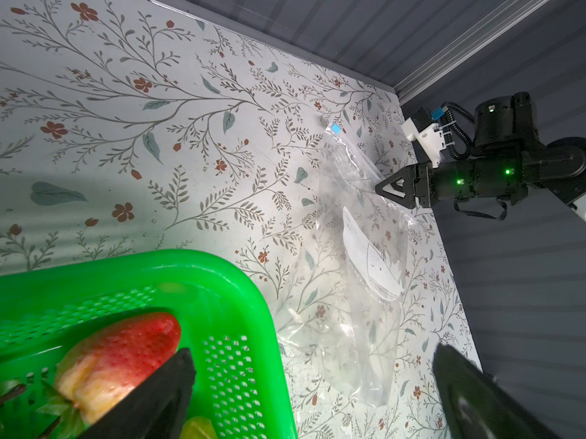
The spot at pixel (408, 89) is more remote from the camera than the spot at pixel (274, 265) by 339 mm.
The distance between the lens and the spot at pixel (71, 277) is 136 mm.
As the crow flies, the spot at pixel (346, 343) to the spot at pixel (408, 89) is 631 mm.
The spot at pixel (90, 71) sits 253 mm from the camera.
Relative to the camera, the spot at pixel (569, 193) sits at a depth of 256 mm.
